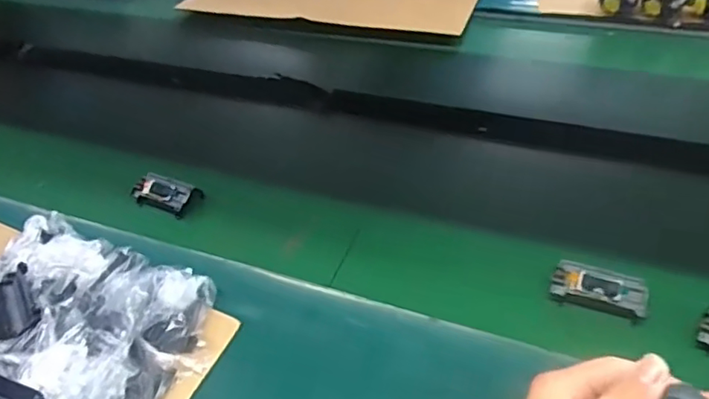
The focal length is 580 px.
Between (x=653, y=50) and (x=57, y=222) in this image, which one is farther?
(x=653, y=50)

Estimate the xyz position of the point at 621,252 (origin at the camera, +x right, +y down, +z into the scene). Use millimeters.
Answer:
(505, 101, 1159)

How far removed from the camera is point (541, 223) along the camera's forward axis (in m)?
1.19

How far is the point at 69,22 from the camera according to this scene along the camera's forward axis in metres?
1.20

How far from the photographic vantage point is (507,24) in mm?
973

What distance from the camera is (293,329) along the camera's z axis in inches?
18.86

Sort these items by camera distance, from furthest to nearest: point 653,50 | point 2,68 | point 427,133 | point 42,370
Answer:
point 2,68, point 427,133, point 653,50, point 42,370

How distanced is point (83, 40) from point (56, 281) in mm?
884

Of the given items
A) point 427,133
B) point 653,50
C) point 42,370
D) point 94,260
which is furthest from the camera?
point 427,133

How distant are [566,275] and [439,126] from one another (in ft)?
2.19

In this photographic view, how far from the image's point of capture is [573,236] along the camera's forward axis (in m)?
1.18

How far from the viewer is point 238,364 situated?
0.47 metres

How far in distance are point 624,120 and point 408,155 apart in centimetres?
39.5

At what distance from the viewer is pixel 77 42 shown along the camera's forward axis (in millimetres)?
1212

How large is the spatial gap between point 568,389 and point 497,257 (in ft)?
0.74

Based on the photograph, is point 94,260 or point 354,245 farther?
point 354,245

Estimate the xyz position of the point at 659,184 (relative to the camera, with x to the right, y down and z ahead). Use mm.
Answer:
(558, -29, 1124)

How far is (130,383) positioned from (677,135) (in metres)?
1.02

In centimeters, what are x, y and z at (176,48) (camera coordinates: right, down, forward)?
(-38.4, -32.6, 120.5)

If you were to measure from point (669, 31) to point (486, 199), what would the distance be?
43.9 cm

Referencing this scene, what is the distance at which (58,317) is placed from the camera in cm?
47.5

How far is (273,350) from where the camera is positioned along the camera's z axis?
1.547ft
